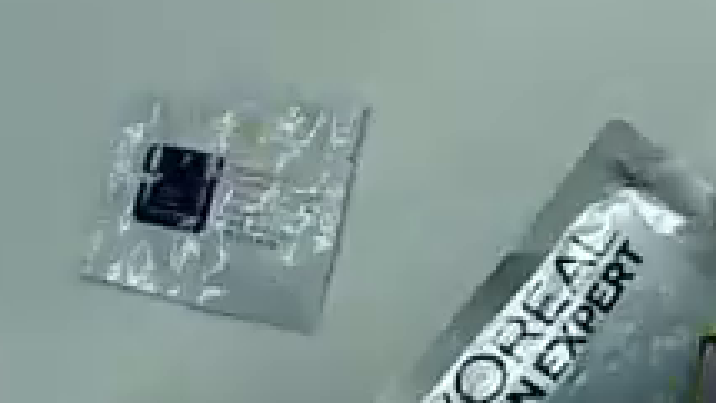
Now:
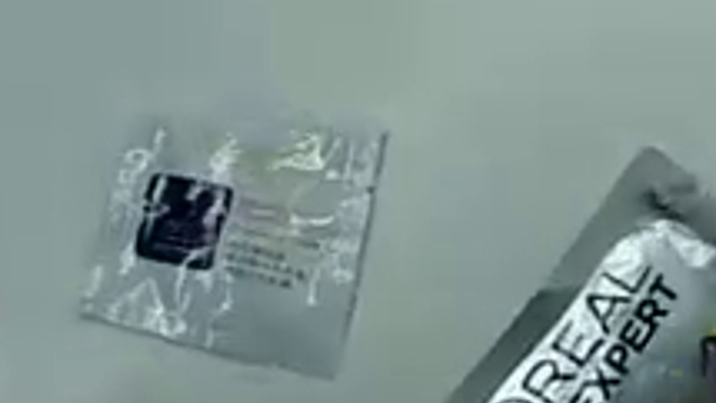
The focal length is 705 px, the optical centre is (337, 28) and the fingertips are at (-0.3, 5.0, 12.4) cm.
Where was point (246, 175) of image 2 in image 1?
[237, 144]
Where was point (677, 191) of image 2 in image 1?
[644, 161]
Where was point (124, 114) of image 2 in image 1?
[125, 91]
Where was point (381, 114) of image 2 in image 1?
[362, 89]
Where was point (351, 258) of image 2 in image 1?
[332, 221]
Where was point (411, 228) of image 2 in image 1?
[387, 194]
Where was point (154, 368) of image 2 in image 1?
[149, 326]
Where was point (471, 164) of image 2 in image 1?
[446, 135]
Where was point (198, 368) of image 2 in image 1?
[189, 325]
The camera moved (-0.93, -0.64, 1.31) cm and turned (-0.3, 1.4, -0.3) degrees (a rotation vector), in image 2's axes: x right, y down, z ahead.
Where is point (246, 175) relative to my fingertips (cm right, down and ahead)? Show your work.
Match in image 1: (237, 144)
Lens distortion: small
Without the rotation = (237, 144) rotated by (0.3, -1.4, 0.3) degrees = (219, 140)
Shift in y = 140 - 175 = -35 px
Pixels from centre = 140 - 28 = 112 px
Depth = (focal length · move down - pixels from centre · move ahead) / shift = (705 · (-0.64) - 112 · 1.31) / (-35) = (-451.2 - 146.72) / (-35) = -597.92 / (-35) = 17.1 cm
Right of the camera = (x - centre x) · depth / focal length = (246 - 337) · 17.1 / 705 = -2.2 cm
Down from the camera = (y - centre y) · depth / focal length = (175 - 28) · 17.1 / 705 = 3.6 cm
Offset = (right, down, depth) - fingertips = (-2.2, 3.6, 17.1) - (-0.3, 5.0, 12.4) = (-1.9, -1.4, 4.7) cm
Would closing now pinch that exact spot? no
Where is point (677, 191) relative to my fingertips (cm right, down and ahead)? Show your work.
Match in image 1: (644, 161)
Lens distortion: too large to triangulate
Depth ≈ 16.3 cm
Right of the camera ≈ 8.8 cm
Down from the camera ≈ 4.2 cm
Offset = (right, down, depth) - fingertips = (8.8, 4.2, 16.3) - (-0.3, 5.0, 12.4) = (9.1, -0.8, 3.9) cm
Would closing now pinch that exact spot? no
